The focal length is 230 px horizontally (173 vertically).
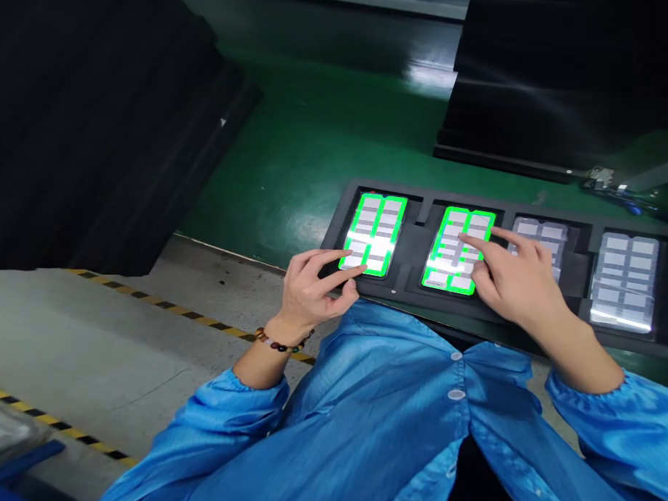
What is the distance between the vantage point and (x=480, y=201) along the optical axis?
0.946 feet

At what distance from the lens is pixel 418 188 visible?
12.51 inches

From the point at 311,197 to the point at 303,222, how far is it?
0.059m

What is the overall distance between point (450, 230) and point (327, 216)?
7.86 inches

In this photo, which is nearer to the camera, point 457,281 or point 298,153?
point 457,281

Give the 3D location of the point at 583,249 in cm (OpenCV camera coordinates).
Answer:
(35.1, -0.3, 25.8)

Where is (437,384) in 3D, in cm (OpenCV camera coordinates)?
(12.5, 21.8, 25.5)

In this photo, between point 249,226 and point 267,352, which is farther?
point 249,226

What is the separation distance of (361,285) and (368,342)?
0.682 feet

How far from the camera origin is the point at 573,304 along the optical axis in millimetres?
238

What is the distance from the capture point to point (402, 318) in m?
0.439

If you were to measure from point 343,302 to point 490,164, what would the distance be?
0.345 metres

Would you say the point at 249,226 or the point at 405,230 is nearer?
the point at 405,230

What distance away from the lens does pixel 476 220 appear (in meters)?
0.295

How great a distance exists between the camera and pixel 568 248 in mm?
263

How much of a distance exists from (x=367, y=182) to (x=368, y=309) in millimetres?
352

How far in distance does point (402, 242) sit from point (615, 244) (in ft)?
0.959

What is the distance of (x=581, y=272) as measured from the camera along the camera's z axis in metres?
0.256

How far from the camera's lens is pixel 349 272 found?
303 millimetres

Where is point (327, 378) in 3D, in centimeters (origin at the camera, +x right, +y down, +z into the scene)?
(-0.9, 29.5, 39.7)

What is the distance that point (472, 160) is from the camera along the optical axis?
312 millimetres
